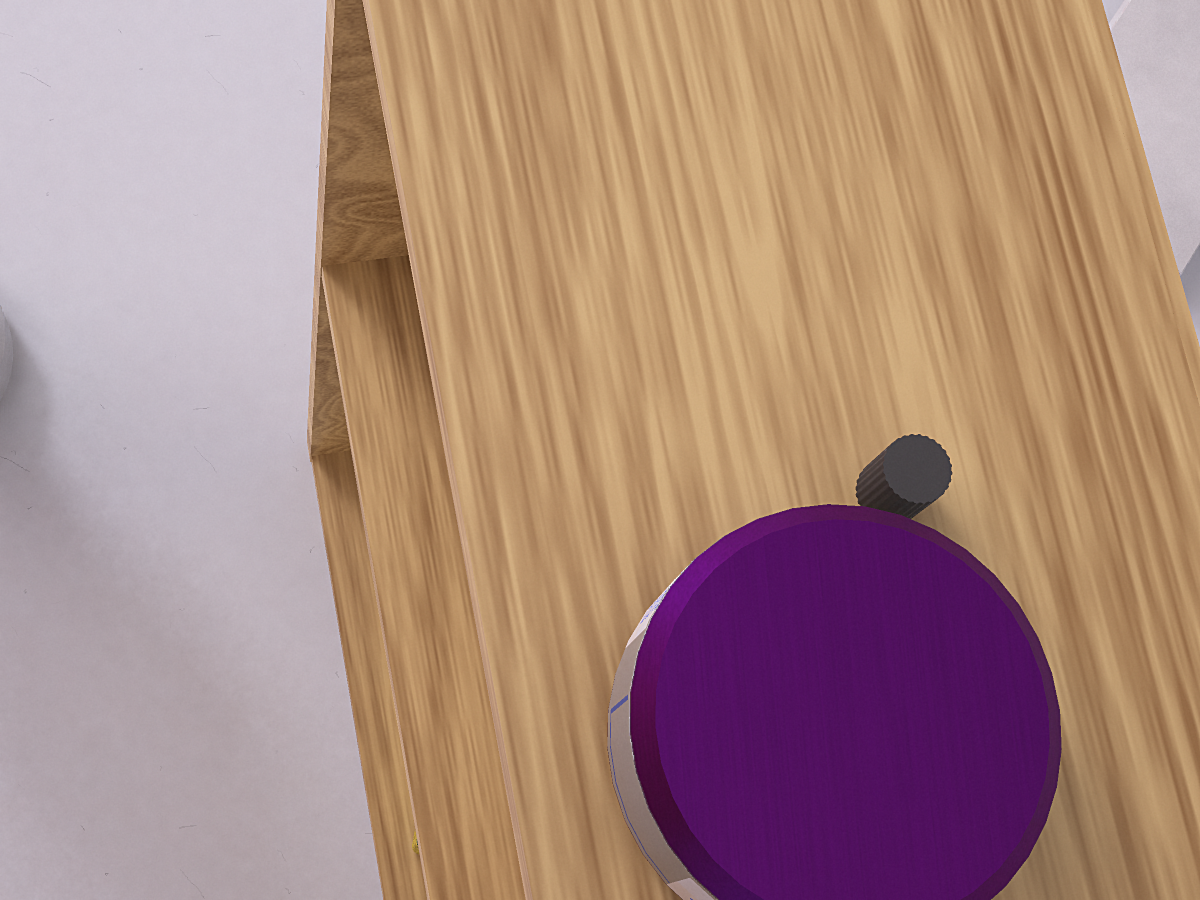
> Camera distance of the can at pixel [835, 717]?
363 millimeters.
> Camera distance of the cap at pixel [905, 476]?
394 millimeters.
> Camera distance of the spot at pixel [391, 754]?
879 millimeters.
